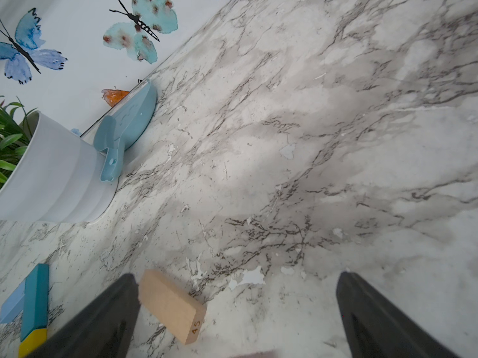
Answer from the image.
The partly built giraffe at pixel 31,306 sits 36.3 cm from the gripper's fingertips.
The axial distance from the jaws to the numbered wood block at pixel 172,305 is 5.3 cm.
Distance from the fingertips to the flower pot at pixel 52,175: 25.9 cm.
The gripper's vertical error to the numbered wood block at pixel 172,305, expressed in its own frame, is 9.6 cm down.
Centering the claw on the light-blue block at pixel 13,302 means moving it 33.1 cm left and 22.6 cm down.
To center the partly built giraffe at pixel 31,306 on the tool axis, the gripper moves 27.7 cm left and 20.3 cm down.
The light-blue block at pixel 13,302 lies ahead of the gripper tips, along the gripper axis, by 13.6 cm.
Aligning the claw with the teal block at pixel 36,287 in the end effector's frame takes 28.3 cm left and 19.4 cm down.
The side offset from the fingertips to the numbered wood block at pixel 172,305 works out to 5.4 cm left.
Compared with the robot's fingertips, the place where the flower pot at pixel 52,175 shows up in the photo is higher.
